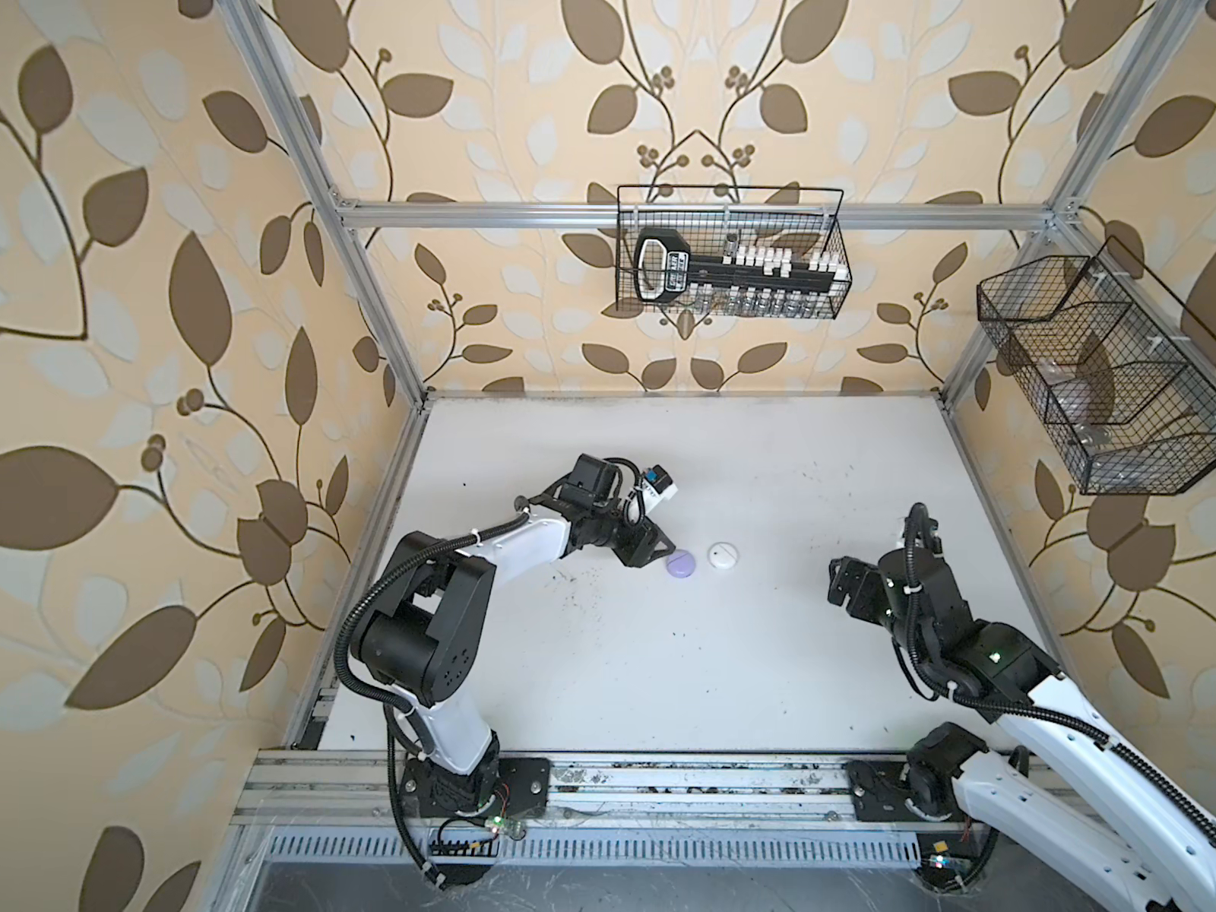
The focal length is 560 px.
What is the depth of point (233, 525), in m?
0.738
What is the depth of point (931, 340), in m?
1.149
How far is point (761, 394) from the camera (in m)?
1.238
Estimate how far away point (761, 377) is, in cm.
122.3
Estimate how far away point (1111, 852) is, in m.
0.508
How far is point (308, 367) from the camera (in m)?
0.916
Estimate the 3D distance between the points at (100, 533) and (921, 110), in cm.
114.0
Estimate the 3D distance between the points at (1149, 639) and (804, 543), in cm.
48.2
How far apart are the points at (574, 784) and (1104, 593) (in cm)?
82.9
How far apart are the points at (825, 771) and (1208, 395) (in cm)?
66.3
